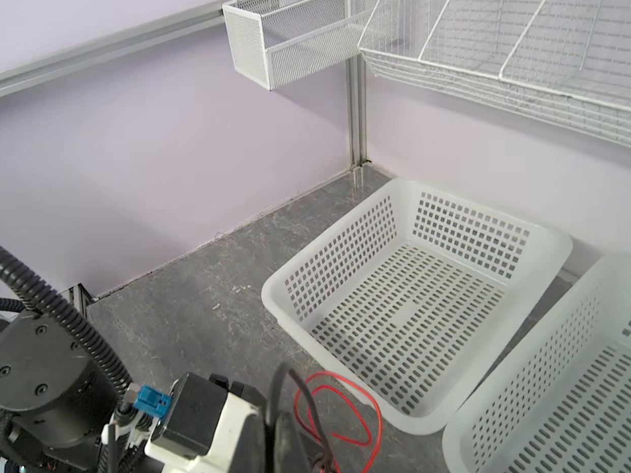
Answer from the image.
Find the distance between the spot at pixel 614,178 and the camera.
A: 880 mm
B: 295 mm
C: 510 mm
D: 171 mm

C: 510 mm

What's the camera depth reading for the spot at pixel 156,232?
A: 175 mm
B: 692 mm
C: 1379 mm
D: 348 mm

B: 692 mm

Measure the straight-line distance from the spot at pixel 611,366 to the spot at pixel 612,160.
A: 123 mm
B: 242 mm
C: 62 mm
D: 475 mm

B: 242 mm

Compare the spot at pixel 437,295 with the spot at pixel 133,234: which one is closer to the camera?
A: the spot at pixel 437,295
B: the spot at pixel 133,234

A: the spot at pixel 437,295

From the camera's point of view, is the spot at pixel 611,366 more than 700 mm away?
A: No
B: Yes

A: No

Is the spot at pixel 376,105 or the spot at pixel 612,160 the nearer one?
A: the spot at pixel 376,105
B: the spot at pixel 612,160

B: the spot at pixel 612,160

